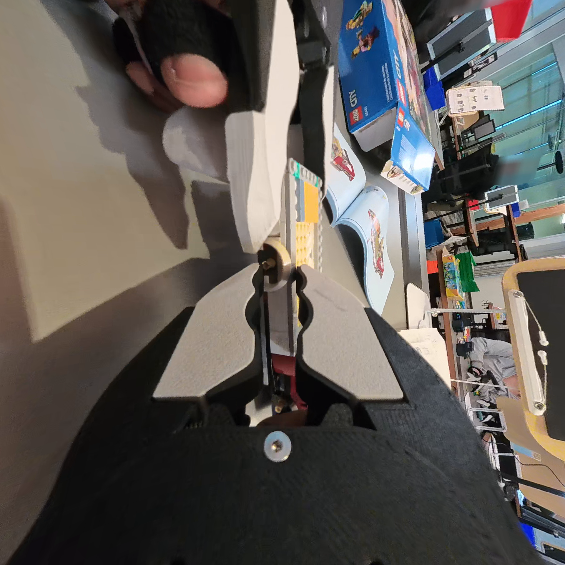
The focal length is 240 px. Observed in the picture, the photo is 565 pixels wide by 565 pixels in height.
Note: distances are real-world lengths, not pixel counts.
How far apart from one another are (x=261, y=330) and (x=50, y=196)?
12.9 centimetres

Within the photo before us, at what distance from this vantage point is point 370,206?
1.065 feet

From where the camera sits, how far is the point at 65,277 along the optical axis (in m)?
0.12

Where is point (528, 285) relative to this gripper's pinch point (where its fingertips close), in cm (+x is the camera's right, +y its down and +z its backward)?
(47.2, 1.4, -31.0)

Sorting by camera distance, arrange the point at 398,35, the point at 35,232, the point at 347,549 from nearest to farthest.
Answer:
the point at 347,549 < the point at 35,232 < the point at 398,35

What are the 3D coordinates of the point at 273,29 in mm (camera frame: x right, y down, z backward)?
(-3, -85, -80)

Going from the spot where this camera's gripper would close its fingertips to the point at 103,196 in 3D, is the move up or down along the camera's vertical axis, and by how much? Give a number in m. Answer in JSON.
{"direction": "up", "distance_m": 0.040}

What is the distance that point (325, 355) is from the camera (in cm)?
7.5

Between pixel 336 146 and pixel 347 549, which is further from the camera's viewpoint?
pixel 336 146

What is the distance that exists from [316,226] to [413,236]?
508 mm

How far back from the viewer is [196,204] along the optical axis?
0.568 ft

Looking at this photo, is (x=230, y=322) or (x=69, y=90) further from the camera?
(x=69, y=90)

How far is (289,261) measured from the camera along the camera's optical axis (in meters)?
0.13

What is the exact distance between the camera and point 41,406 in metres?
0.10

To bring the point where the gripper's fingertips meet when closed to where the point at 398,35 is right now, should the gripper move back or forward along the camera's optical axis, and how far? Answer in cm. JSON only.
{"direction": "forward", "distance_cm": 22.1}

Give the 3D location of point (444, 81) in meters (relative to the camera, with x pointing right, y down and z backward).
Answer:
(1.871, -2.315, -2.733)

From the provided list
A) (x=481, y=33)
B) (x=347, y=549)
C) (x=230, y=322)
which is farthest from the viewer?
(x=481, y=33)

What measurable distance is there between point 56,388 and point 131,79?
0.602ft

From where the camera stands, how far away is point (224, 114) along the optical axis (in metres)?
0.10

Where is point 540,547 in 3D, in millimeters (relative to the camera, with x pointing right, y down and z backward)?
(2816, 2890, -2588)

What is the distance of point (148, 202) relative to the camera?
150mm

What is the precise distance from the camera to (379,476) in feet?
0.15

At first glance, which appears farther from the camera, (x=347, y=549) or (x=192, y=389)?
(x=192, y=389)

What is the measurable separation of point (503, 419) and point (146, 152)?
204.6cm

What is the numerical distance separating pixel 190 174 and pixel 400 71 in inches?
14.75

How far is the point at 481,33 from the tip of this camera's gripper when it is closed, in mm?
2267

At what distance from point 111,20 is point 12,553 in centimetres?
27.6
